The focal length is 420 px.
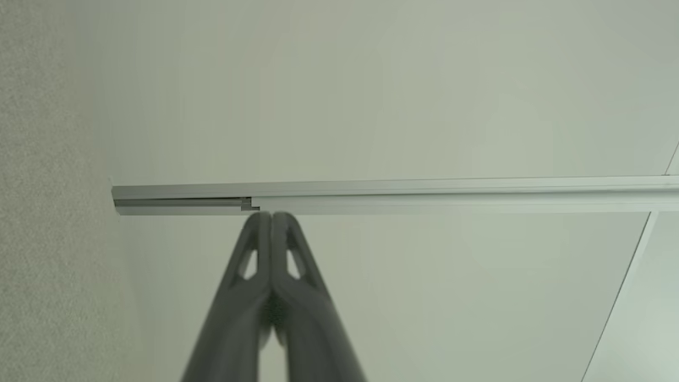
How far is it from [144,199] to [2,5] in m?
0.531

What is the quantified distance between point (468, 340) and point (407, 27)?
67.2 centimetres

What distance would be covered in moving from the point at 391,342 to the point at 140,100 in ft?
2.323

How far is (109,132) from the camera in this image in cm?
64.1

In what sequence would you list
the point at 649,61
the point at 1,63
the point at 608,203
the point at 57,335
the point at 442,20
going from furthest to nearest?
the point at 608,203 → the point at 649,61 → the point at 442,20 → the point at 57,335 → the point at 1,63

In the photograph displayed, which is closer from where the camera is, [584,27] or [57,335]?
[57,335]

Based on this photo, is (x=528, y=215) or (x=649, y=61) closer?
(x=649, y=61)

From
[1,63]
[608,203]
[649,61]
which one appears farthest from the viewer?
[608,203]

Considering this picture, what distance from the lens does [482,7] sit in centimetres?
64.9

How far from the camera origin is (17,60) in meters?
0.233

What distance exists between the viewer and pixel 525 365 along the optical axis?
998 mm

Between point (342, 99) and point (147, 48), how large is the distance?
0.315 meters

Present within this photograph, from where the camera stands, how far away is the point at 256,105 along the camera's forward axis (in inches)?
26.06

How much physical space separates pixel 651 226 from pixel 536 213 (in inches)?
9.46

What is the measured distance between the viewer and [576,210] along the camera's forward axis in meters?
0.829

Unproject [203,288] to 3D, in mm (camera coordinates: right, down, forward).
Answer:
(-272, 195, 798)

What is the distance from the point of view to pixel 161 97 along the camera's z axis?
2.077 ft

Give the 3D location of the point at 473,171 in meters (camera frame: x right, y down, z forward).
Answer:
(0.232, -0.034, 0.766)

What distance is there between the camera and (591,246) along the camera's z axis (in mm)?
877

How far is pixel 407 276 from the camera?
855 millimetres

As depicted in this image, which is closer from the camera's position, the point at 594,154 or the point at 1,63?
the point at 1,63

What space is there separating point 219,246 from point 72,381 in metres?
0.493

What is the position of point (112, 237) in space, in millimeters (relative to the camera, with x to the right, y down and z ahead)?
(-226, 46, 386)
